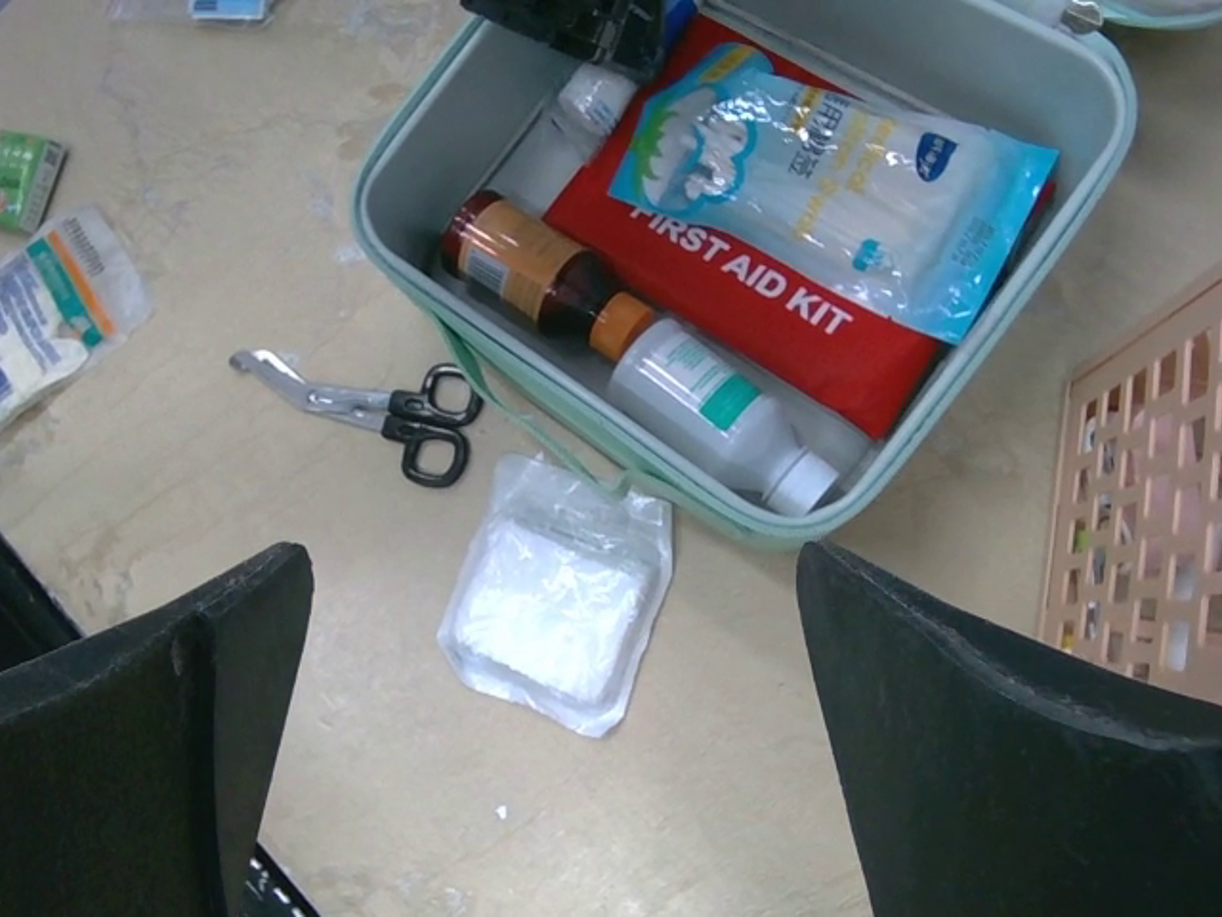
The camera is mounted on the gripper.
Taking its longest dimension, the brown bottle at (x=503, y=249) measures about four inches.
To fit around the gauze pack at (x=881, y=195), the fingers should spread three inches.
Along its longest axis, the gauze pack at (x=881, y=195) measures seven inches.
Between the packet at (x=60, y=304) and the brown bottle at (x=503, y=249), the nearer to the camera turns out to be the brown bottle.
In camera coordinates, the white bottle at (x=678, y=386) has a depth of fourteen inches.
